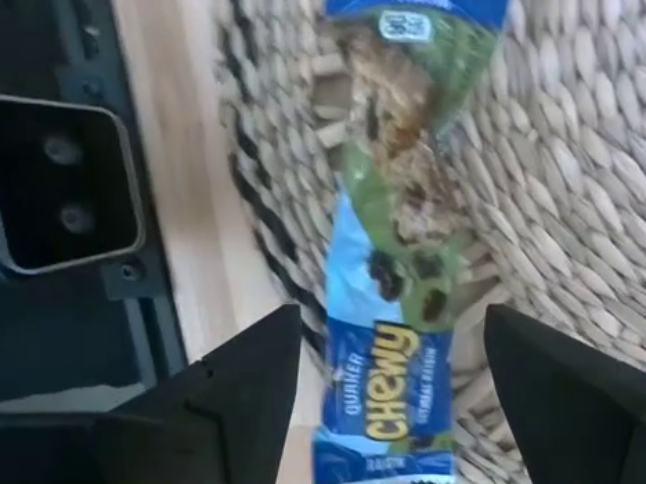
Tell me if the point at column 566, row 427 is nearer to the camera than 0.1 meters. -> yep
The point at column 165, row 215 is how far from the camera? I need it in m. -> The depth is 0.146 meters.
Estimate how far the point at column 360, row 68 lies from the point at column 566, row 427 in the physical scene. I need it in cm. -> Approximately 9.2 centimeters.
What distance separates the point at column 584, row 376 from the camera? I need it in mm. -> Close to 67 millimeters.
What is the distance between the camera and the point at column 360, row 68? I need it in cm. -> Depth: 11.5 centimeters.
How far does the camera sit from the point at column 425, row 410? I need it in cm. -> It's 11.8 centimeters away.
